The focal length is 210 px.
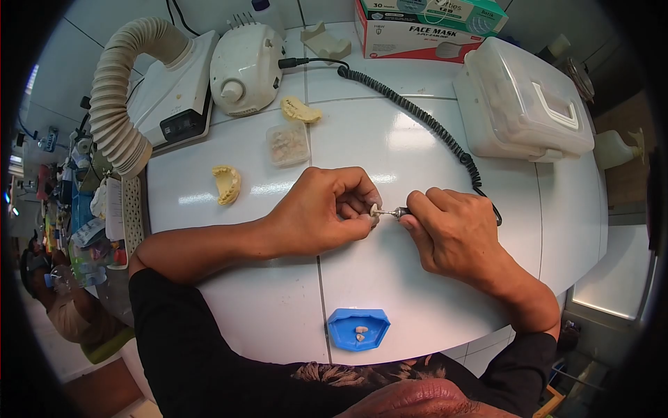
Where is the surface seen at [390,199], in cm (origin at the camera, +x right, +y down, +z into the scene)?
(6.9, -0.4, 27.0)

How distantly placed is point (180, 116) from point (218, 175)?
0.373 ft

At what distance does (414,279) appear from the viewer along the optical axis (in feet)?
0.856

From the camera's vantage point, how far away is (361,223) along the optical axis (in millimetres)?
228

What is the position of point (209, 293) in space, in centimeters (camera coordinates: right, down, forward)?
(-20.9, 15.0, 28.4)

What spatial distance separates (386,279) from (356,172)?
0.147 meters

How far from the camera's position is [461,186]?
0.874 feet

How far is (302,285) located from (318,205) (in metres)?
0.133

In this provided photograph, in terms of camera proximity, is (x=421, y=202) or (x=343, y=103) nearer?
(x=421, y=202)

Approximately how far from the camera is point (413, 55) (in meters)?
0.274

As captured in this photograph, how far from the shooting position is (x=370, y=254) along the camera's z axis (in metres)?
0.267

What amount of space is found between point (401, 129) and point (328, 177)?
0.145 m

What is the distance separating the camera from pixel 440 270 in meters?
0.207

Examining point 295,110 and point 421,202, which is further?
point 295,110

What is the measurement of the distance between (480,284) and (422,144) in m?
0.200

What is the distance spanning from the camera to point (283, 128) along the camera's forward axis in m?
0.284

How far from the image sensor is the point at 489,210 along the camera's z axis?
0.656ft

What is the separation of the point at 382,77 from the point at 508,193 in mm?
273

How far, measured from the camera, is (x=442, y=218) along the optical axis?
196 millimetres

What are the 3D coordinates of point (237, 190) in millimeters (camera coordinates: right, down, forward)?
(-134, -16, 268)
